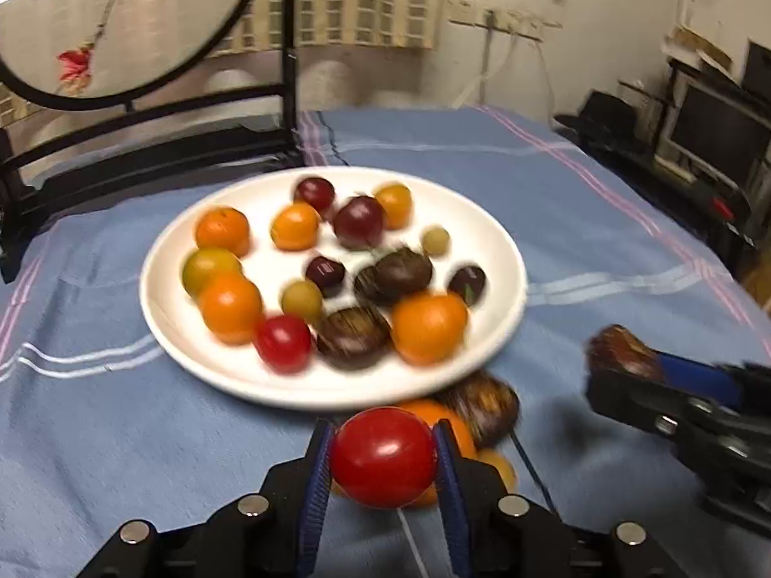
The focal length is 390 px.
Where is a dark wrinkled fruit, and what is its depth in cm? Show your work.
Position in the image: (352, 334)
Edge pixels: (316, 338), (389, 338)
Span in the image = 389 - 316 = 73 px
Real span ≈ 3.8 cm
Depth = focal length × real span / span in the image = 390 × 3.8 / 73 = 20.3 cm
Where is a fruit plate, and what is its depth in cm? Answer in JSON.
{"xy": [480, 241], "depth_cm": 28.8}
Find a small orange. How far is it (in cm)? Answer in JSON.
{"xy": [223, 227], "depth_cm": 25.7}
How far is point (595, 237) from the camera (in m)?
0.354
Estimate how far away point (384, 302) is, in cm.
23.3
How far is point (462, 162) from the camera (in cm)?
45.5
